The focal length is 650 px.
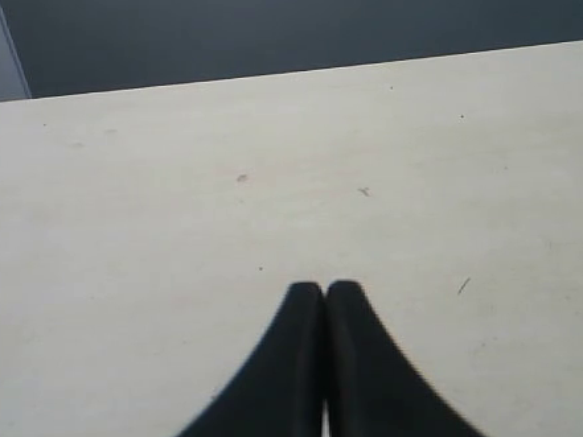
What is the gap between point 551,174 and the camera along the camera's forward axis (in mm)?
502

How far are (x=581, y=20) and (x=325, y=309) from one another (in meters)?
1.06

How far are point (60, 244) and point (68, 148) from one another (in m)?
0.15

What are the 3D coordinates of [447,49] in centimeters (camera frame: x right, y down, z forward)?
(25.3, -27.3, 102.6)

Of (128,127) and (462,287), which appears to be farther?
(128,127)

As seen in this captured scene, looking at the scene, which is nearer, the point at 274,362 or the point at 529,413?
the point at 274,362

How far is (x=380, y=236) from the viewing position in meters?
0.46

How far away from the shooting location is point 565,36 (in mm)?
1018

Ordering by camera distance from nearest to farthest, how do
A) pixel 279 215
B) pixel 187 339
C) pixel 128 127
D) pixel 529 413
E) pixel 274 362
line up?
pixel 274 362, pixel 529 413, pixel 187 339, pixel 279 215, pixel 128 127

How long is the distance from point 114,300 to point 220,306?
0.07 m

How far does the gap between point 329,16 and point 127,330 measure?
0.71 m

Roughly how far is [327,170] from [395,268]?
0.13 metres

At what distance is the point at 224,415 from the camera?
7.7cm

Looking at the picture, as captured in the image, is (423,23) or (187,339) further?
(423,23)

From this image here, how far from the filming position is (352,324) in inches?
4.05

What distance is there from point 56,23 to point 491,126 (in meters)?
0.71

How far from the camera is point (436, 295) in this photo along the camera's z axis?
409 mm

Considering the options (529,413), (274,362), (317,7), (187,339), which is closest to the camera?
(274,362)

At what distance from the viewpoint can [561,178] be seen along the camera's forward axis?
0.50 m

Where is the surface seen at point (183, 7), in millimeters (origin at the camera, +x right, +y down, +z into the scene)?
(-165, -321, 974)

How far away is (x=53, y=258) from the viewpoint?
478 millimetres

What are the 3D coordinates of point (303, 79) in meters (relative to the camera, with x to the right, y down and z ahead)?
(0.013, -0.148, 0.682)

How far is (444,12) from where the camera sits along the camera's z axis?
994 mm
